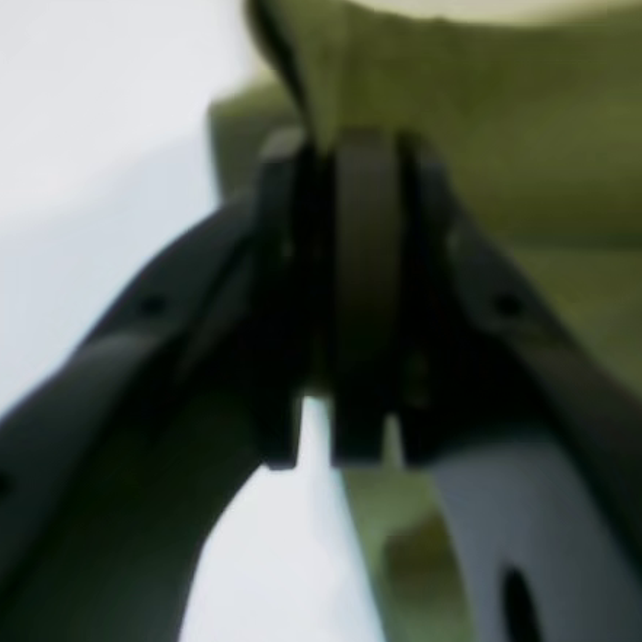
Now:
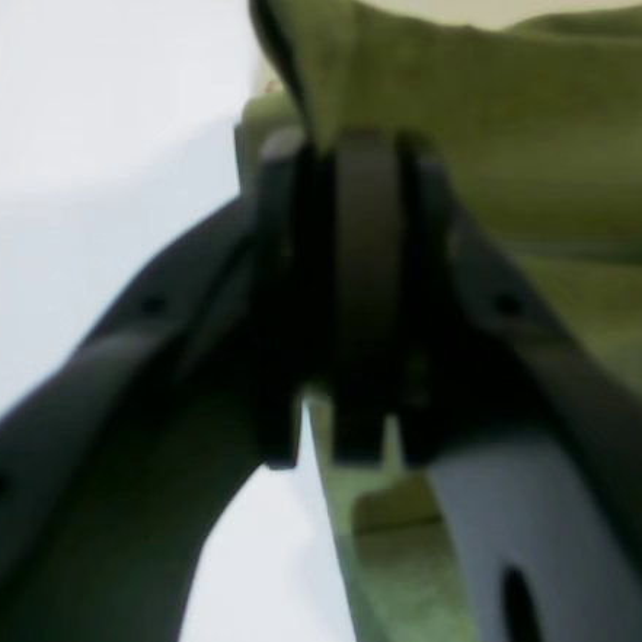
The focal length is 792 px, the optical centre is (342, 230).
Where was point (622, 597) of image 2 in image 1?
on the gripper
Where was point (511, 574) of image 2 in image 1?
on the gripper
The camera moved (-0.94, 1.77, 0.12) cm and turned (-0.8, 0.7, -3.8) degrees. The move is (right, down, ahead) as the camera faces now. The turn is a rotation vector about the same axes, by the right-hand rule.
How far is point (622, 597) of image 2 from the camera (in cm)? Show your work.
Match in image 1: it moves with the camera, so can't triangulate
Depth ≈ 5.8 cm
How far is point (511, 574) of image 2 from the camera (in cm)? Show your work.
Match in image 1: it moves with the camera, so can't triangulate
Depth ≈ 8.0 cm
